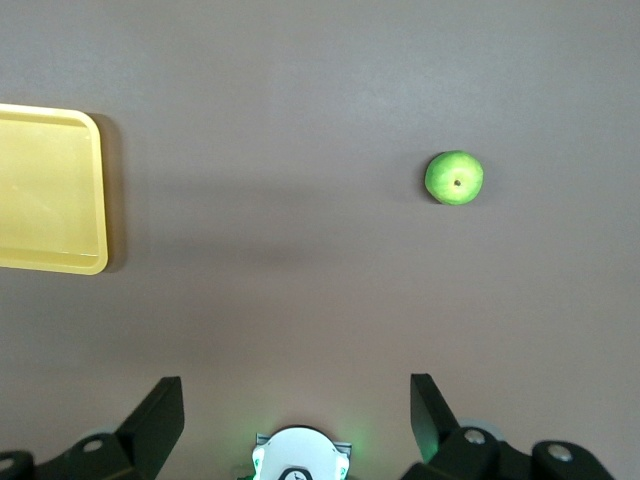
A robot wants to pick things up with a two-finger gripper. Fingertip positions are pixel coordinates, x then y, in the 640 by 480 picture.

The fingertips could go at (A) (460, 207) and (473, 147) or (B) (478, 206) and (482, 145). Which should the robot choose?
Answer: A

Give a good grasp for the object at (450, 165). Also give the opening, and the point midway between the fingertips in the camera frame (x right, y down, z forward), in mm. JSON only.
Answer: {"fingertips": [[440, 206], [465, 148]], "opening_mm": 90, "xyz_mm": [191, -94, 568]}

